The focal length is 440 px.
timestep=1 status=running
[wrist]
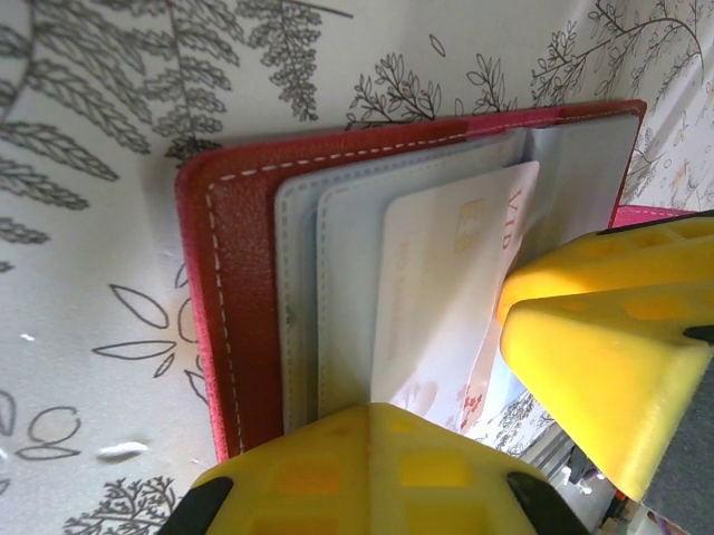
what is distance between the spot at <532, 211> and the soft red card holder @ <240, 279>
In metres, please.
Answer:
0.084
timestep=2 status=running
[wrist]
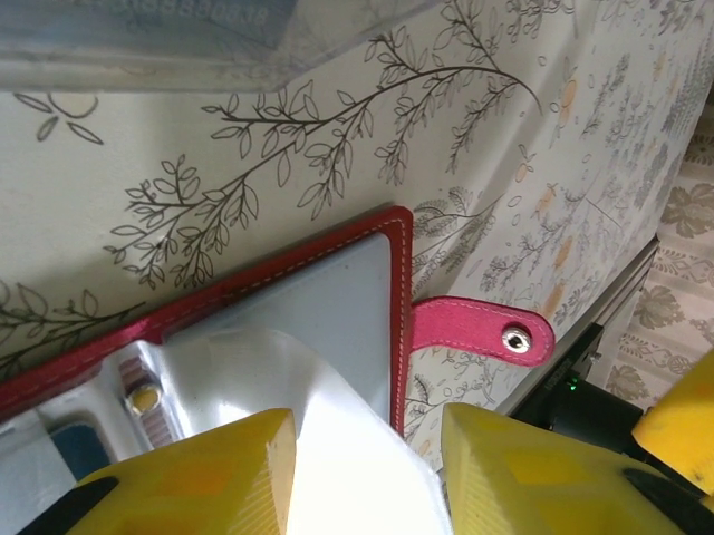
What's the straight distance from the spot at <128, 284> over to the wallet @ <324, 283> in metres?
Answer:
0.041
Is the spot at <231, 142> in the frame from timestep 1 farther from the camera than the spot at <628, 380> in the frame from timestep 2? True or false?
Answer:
false
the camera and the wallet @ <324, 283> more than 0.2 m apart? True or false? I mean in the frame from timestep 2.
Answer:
false
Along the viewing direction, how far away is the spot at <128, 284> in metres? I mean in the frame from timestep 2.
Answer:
0.077
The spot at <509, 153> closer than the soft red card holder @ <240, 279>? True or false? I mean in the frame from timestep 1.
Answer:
false
